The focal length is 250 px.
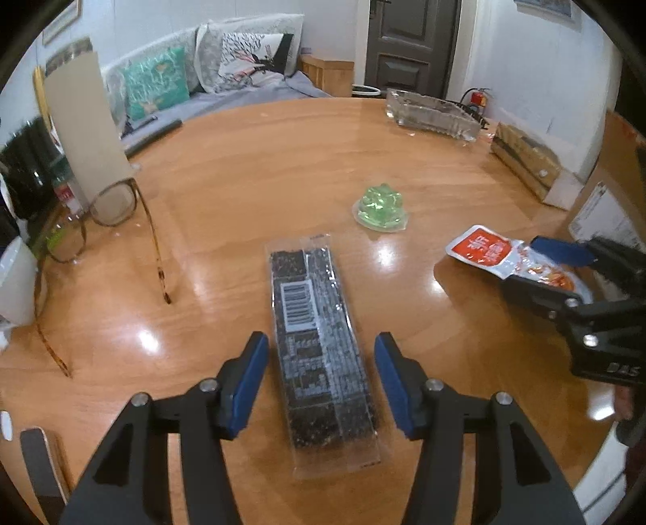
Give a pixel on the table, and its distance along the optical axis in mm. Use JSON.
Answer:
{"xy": [242, 169], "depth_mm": 237}

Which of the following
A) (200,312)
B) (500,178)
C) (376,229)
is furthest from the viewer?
(500,178)

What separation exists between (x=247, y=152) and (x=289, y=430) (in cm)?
28.6

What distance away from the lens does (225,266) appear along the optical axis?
6.28 inches

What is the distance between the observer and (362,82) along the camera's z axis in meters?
1.352

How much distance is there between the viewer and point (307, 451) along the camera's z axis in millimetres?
94

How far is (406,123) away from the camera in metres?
0.329

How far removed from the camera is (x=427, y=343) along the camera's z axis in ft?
0.425

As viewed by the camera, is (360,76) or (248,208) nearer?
(248,208)

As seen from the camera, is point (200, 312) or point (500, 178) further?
point (500, 178)

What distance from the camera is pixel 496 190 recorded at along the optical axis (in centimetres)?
24.1

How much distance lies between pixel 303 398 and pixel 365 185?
7.40 inches

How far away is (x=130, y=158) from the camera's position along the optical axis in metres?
0.297

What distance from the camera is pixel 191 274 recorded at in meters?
0.155

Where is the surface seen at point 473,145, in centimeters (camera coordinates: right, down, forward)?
(26.4, -22.3, 33.0)

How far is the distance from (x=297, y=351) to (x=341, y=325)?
0.027 metres

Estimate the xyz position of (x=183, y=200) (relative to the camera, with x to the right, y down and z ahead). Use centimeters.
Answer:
(-13.6, -7.1, 20.7)

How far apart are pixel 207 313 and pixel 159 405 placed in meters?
0.078
